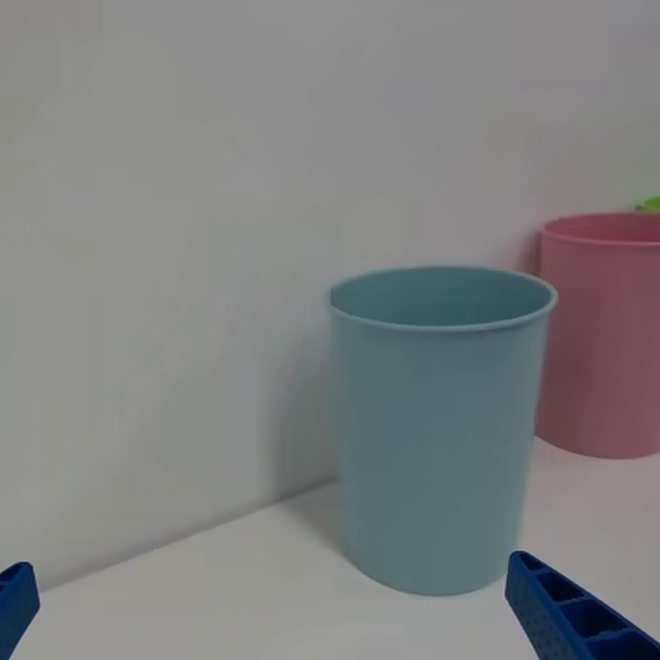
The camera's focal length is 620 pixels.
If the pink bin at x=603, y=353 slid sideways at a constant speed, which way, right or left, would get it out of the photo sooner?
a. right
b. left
a.
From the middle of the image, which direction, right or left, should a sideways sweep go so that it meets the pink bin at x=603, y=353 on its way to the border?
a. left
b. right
b.
